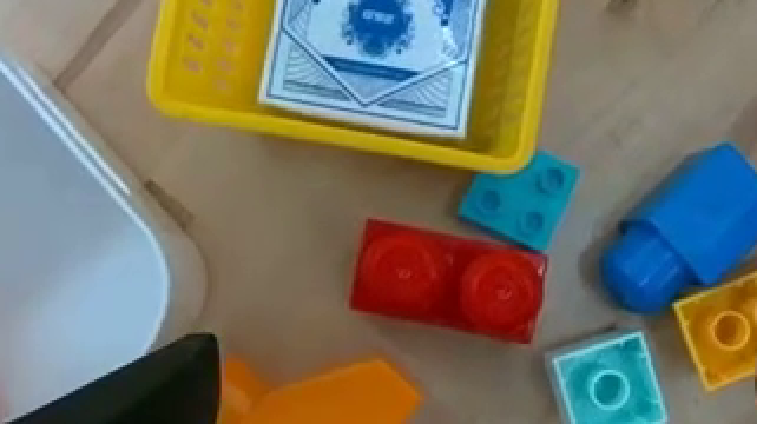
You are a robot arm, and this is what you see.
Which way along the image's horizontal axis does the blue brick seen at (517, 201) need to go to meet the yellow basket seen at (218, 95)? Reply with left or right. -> Left
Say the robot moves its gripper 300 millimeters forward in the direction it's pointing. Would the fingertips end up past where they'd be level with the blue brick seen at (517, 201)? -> Yes
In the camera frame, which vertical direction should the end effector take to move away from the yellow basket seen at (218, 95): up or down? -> Down
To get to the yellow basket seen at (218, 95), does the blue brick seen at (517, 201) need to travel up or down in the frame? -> Up
